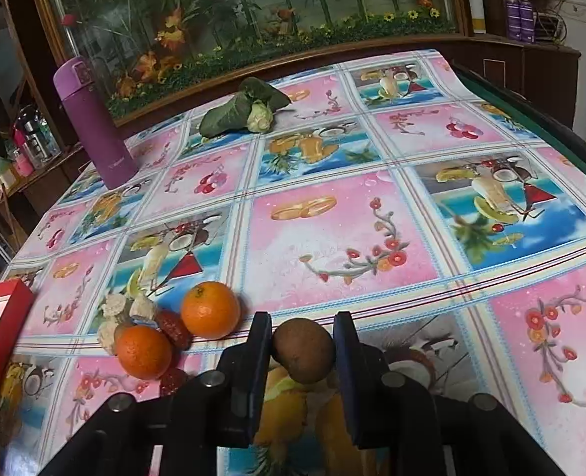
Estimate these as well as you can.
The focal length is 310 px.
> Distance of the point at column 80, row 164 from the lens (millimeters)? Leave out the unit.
1256
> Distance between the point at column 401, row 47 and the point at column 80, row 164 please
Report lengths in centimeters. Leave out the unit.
158.3
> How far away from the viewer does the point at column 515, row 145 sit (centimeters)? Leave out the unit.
24.8
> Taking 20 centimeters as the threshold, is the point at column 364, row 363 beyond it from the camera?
no
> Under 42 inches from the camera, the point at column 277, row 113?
yes
